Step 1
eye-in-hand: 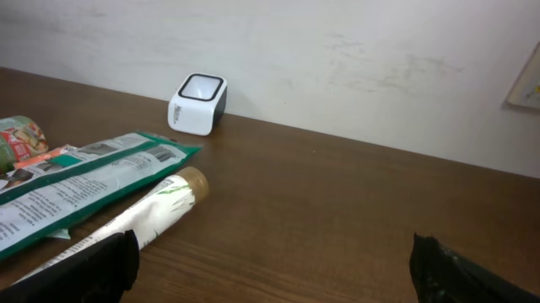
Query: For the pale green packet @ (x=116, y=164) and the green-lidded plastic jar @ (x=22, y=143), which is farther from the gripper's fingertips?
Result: green-lidded plastic jar
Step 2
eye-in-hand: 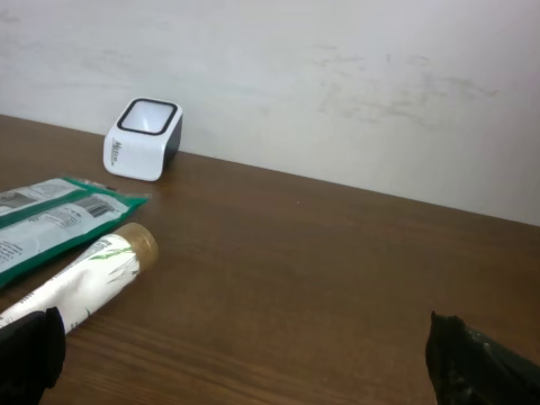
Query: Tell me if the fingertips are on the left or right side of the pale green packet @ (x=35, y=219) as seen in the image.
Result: right
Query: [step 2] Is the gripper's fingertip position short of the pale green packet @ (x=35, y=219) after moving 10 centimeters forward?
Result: yes
